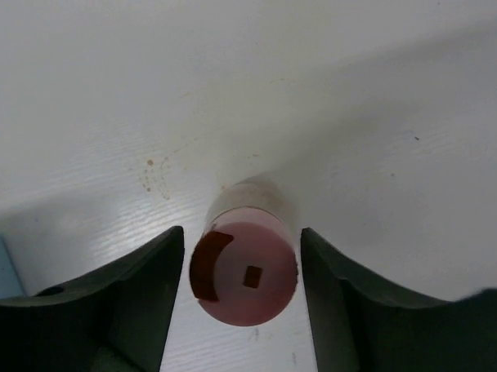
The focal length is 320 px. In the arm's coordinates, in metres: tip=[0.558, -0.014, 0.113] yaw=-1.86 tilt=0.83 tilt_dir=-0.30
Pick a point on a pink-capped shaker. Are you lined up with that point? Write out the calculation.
Pink-capped shaker: pixel (244, 273)
Going straight down, the gripper lands at: (240, 234)
Gap right in the picture ≈ 0.002 m
Gap up in the picture ≈ -0.013 m
Picture right, in the arm's axes = (cos(yaw), sin(yaw)) = (cos(-1.86), sin(-1.86)) = (-0.285, -0.958)
Picture up, in the arm's axes = (-sin(yaw), cos(yaw)) = (0.958, -0.285)
Move = gap right * picture right + gap up * picture up = 0.002 * (-0.285, -0.958) + (-0.013) * (0.958, -0.285) = (-0.013, 0.002) m
Goal = tip + move = (0.558, -0.014) + (-0.013, 0.002) = (0.545, -0.012) m
Distance to move = sqrt((-0.013)^2 + 0.002^2) = 0.013 m
Lined up (within 0.02 m)? 0.013 < 0.02, so yes
